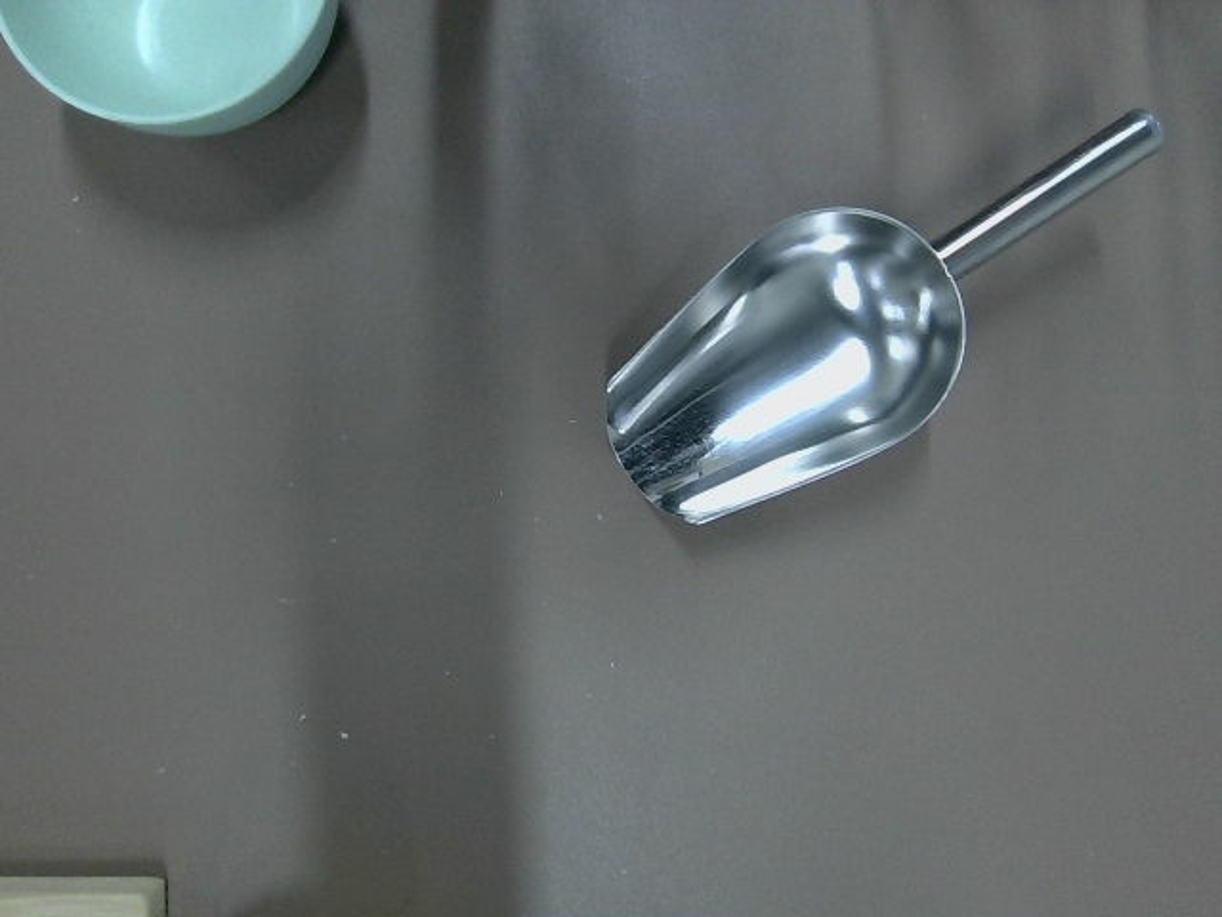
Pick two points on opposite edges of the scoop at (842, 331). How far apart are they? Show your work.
True size ≈ 24.7 cm
Opposite edges: (632, 478), (1152, 115)
Apparent size = √((1152 − 632)² + (478 − 115)²) = 634 px
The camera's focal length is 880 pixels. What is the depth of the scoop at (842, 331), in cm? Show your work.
Distance = focal length × true size / apparent size = 880 × 24.7 / 634 = 34.3 cm
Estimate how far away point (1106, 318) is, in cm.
38.5
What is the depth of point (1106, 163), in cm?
34.1
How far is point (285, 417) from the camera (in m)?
0.385
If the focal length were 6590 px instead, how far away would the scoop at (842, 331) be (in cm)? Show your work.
Distance = focal length × true size / apparent size = 6590 × 24.7 / 634 = 256.7 cm
